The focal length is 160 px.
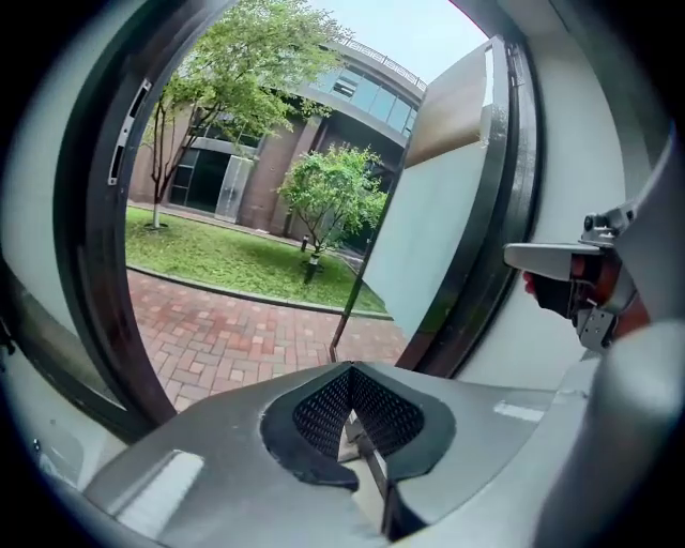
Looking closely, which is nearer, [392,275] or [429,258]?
[429,258]

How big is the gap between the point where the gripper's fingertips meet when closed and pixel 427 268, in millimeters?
579

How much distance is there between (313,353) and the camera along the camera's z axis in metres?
1.360

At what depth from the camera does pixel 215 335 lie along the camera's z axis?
3.558 feet

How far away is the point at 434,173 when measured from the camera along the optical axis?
0.632 m

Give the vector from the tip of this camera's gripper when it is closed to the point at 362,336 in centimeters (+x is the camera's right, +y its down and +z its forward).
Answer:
(9.7, 33.7, 87.2)

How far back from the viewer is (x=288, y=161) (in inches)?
207.82

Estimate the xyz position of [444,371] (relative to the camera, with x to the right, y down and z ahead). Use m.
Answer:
(0.325, 0.319, 0.435)

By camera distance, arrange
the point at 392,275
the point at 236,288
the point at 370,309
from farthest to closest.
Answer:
the point at 236,288
the point at 370,309
the point at 392,275

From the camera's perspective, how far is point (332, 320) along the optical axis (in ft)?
6.538

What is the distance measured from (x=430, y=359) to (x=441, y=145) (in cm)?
92.6

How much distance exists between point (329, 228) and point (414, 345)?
11.490 feet

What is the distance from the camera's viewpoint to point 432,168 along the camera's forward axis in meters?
0.641

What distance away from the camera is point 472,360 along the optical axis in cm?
40.4

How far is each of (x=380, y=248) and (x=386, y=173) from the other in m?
6.979

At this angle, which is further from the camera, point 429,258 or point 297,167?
point 297,167

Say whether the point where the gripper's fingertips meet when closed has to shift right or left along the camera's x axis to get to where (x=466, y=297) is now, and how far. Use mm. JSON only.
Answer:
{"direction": "right", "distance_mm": 348}

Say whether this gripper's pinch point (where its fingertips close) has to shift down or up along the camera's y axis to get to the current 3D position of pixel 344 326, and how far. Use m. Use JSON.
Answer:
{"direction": "down", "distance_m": 0.360}

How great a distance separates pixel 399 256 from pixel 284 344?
122.4 cm

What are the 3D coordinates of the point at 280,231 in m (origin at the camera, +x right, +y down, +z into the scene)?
(-2.543, -1.711, 5.976)

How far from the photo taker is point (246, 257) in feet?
9.296

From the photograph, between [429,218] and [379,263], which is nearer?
[429,218]

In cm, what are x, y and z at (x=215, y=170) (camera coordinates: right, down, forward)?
(-507.0, -408.4, 461.9)

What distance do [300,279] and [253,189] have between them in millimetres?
5122

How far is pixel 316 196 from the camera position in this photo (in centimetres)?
279.6

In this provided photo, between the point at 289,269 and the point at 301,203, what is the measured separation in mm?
1295

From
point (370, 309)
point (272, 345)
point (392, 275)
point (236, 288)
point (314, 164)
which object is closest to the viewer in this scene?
point (392, 275)
